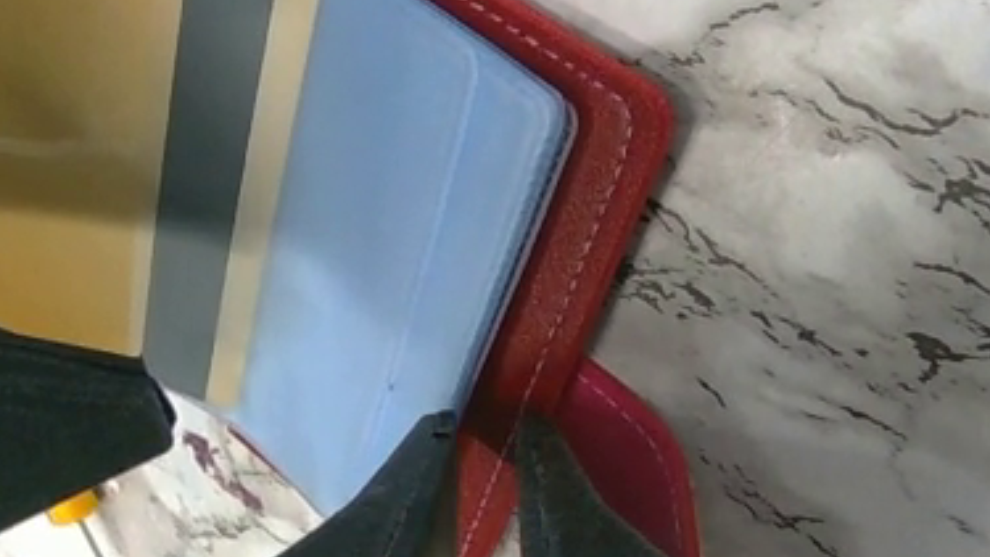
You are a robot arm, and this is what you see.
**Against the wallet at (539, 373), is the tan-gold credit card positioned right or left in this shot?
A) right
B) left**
B)

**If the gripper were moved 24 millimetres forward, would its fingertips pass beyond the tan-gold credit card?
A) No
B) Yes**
A)

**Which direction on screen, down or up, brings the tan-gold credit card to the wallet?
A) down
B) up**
A)

